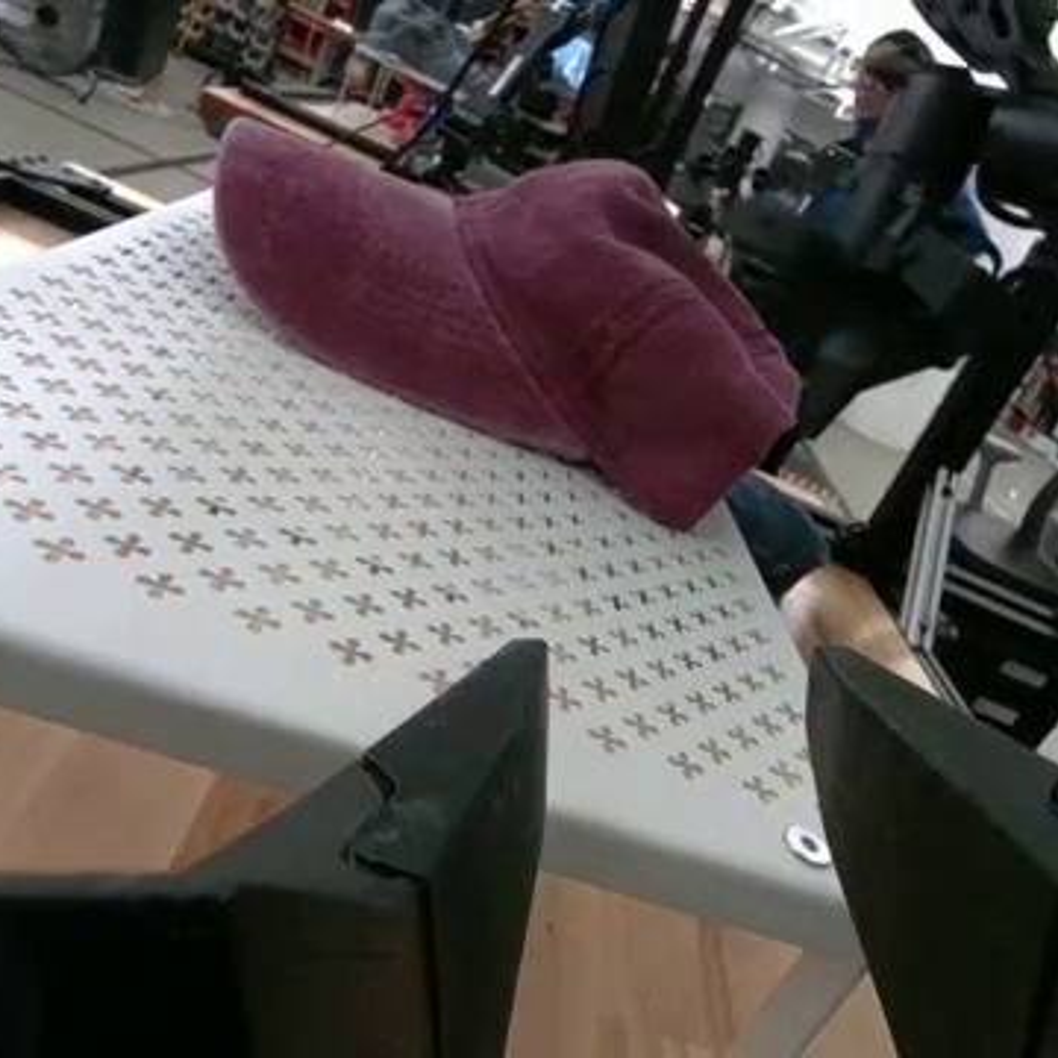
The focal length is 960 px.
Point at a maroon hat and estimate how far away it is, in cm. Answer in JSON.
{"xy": [521, 304], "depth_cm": 29.0}
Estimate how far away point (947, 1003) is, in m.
0.07
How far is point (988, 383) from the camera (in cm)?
82.7
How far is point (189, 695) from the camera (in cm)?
14.1
